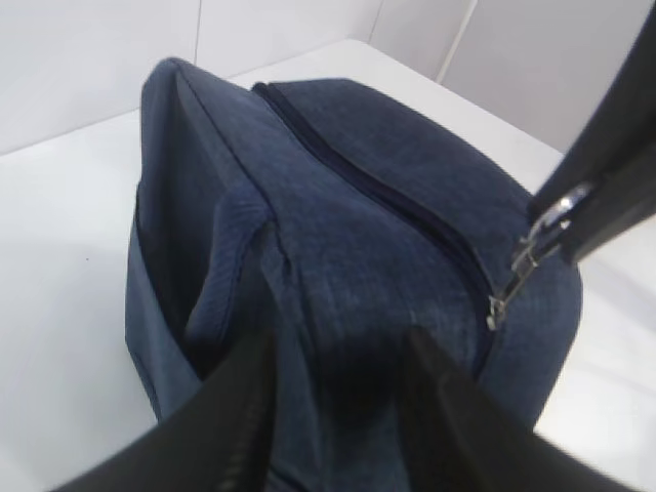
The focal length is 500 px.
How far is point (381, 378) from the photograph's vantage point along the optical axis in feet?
0.353

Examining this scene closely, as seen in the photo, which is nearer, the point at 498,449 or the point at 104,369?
the point at 498,449

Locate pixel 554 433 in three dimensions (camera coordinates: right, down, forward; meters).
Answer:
(0.156, 0.141, 0.351)

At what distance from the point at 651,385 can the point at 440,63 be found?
68.8 centimetres

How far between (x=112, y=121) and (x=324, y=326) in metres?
0.439

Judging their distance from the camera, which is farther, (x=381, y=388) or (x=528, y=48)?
(x=528, y=48)

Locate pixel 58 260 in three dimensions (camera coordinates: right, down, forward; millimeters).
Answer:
(-185, 22, 349)

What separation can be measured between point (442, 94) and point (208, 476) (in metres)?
0.683

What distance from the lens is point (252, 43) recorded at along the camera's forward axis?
585 millimetres

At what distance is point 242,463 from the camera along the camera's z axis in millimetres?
80

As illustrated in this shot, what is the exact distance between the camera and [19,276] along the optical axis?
333mm

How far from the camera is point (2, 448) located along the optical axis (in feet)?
0.859

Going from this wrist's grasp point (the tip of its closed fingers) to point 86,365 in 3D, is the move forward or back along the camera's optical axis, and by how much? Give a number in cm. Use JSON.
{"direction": "forward", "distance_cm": 18.3}

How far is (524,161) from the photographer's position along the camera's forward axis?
2.019 ft

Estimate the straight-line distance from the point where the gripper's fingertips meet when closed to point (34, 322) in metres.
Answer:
0.267

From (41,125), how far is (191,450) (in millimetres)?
425

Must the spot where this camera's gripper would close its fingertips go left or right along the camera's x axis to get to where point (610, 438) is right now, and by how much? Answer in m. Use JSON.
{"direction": "right", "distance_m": 0.198}

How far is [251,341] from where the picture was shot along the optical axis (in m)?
0.107

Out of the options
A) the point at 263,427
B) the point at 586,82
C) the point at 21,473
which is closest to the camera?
the point at 263,427

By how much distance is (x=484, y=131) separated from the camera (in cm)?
64.6

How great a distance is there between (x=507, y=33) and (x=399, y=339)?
0.805m

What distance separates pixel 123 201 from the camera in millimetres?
405

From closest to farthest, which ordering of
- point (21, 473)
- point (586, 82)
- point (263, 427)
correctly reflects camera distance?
point (263, 427), point (21, 473), point (586, 82)

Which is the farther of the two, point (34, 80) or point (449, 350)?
point (34, 80)

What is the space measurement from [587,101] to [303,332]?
79.9 cm

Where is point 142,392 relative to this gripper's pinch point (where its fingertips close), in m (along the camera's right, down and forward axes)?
(-0.112, 0.064, 0.180)

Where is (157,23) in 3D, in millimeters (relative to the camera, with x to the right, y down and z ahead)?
(-153, -185, 456)
